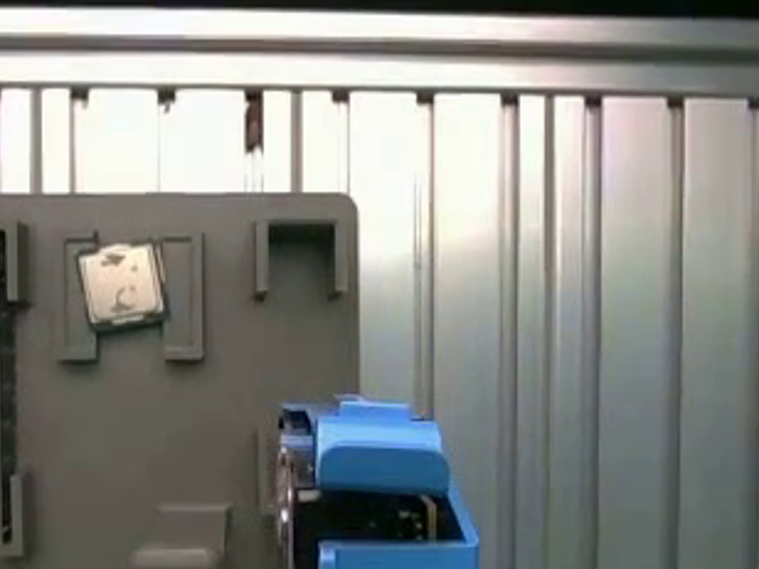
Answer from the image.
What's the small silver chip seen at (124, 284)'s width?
Maybe 3.4cm.
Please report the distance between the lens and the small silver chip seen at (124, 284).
It's 42.9cm away.
